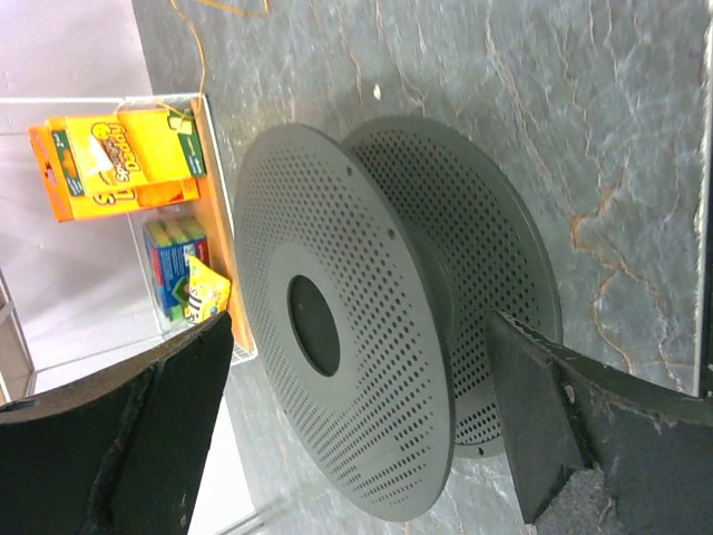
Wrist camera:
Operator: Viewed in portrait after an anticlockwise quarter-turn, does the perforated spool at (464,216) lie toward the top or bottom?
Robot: top
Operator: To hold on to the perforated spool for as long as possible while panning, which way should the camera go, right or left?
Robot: right
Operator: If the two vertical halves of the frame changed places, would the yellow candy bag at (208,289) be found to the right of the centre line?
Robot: yes
